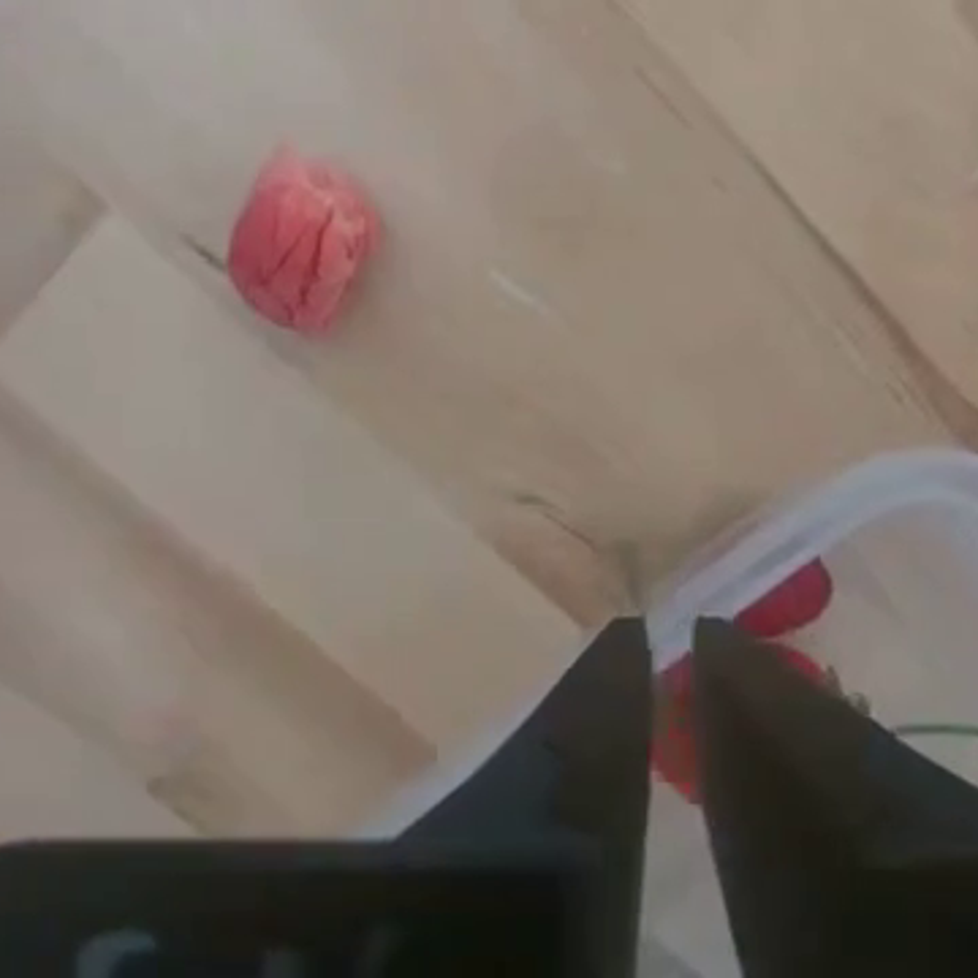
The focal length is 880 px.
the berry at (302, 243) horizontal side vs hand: left
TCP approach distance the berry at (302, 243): 2.3 inches
